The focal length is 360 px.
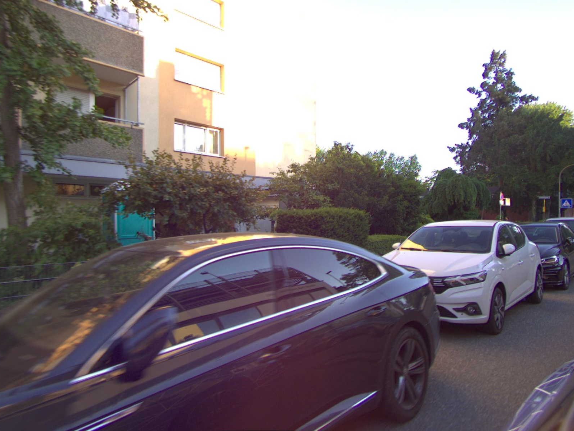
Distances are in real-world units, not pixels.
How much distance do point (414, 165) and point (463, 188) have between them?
157 ft

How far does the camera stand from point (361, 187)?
46.6ft

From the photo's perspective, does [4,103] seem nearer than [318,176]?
Yes

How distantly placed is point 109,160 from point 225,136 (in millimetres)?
6658

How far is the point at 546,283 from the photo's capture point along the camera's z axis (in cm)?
702

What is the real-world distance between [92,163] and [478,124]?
42.3 meters

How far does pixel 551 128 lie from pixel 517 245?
3840cm

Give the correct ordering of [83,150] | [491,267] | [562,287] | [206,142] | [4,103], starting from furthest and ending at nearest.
[206,142]
[83,150]
[562,287]
[4,103]
[491,267]

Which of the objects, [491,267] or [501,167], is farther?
[501,167]

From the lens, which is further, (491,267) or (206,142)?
(206,142)

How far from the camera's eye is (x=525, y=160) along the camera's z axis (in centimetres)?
3935

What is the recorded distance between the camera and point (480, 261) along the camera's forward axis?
495 centimetres

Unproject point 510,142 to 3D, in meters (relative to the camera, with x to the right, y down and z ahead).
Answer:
(22.21, -7.04, 37.42)

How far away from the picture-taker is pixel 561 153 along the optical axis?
3643 centimetres

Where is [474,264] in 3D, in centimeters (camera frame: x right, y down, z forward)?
(244, 62, 489)

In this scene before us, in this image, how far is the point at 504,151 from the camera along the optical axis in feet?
124

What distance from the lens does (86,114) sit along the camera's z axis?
573 centimetres

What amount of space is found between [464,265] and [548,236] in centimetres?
551

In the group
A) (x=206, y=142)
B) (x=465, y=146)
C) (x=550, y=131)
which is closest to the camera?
(x=206, y=142)

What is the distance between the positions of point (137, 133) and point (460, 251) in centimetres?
911

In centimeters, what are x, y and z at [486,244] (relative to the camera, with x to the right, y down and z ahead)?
(342, 48, 645)

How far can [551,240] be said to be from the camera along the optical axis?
8.74 meters

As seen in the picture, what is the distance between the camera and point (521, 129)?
38511mm
